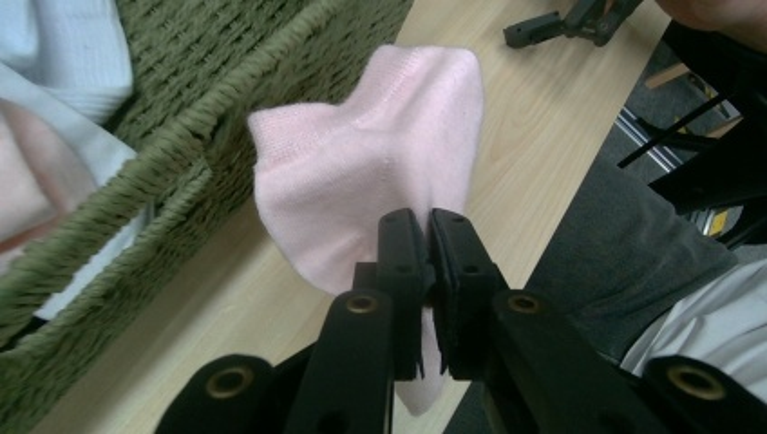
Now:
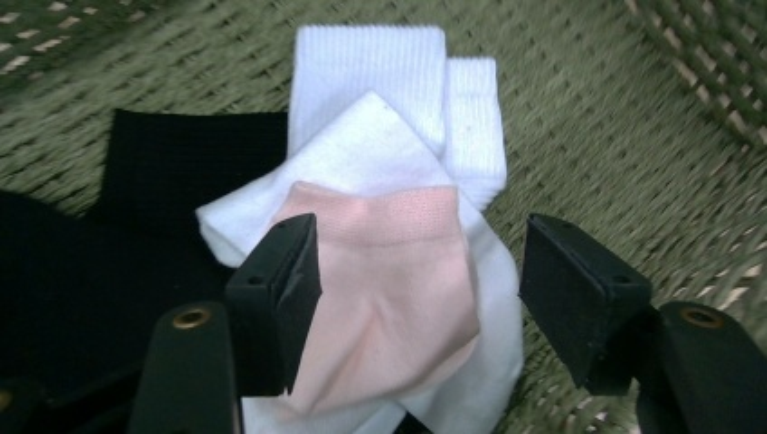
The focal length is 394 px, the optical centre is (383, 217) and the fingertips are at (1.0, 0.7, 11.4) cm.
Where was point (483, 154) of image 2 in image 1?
[107, 71]
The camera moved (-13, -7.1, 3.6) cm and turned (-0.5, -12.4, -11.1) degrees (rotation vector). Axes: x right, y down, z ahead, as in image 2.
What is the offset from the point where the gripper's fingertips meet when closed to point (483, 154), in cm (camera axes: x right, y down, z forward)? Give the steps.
Match in image 1: (107, 71)
Lens distortion: small
Corrected for the turn = (107, 71) rotated by (0.5, 12.4, 11.1) degrees = (246, 45)
Shift in x = 246 - 483 = -237 px
Pixels from centre = 246 - 383 = -137 px
Depth = (focal length · move right - pixels from centre · move ahead) / shift = (394 · (-13) - (-137) · 3.6) / (-237) = (-5122 - (-493.2)) / (-237) = -4628.8 / (-237) = 19.5 cm
Right of the camera = (x - centre x) · depth / focal length = (483 - 383) · 19.5 / 394 = 4.9 cm
Down from the camera = (y - centre y) · depth / focal length = (154 - 217) · 19.5 / 394 = -3.1 cm
From the fingertips = (right, down, depth) - fingertips = (4.9, -3.1, 19.5) - (1.0, 0.7, 11.4) = (3.9, -3.8, 8.1) cm
Between the fingers? no
